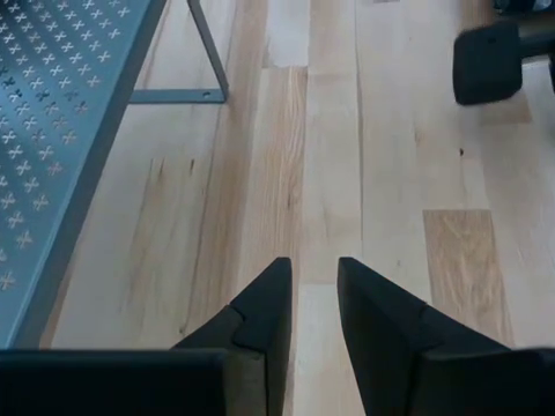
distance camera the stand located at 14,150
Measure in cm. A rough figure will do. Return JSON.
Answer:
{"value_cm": 16}
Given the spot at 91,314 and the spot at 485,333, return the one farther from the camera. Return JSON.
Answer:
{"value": "spot at 91,314"}
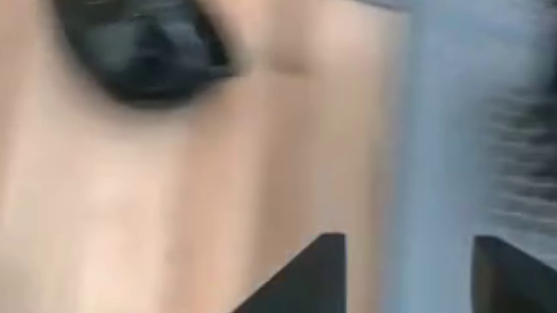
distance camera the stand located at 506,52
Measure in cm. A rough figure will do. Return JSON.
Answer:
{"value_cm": 29}
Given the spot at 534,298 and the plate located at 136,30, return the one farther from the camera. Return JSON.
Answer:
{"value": "plate located at 136,30"}
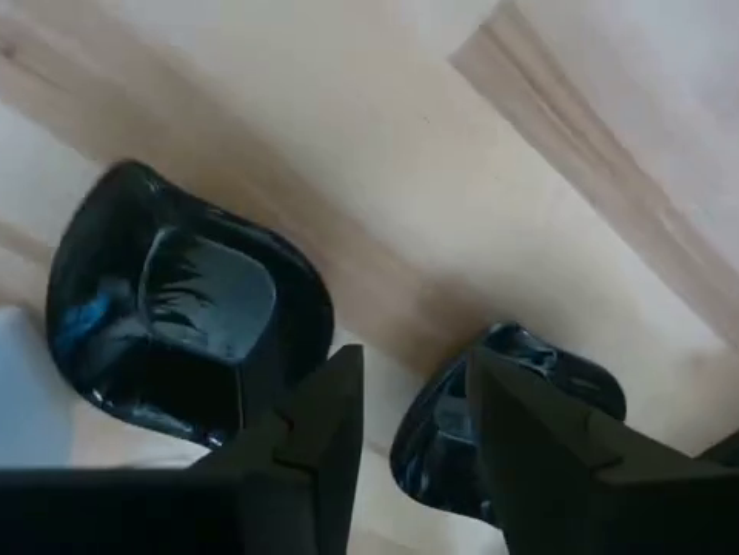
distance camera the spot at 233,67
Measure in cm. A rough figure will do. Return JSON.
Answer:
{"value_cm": 14}
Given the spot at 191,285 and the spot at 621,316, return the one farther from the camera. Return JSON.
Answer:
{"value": "spot at 621,316"}
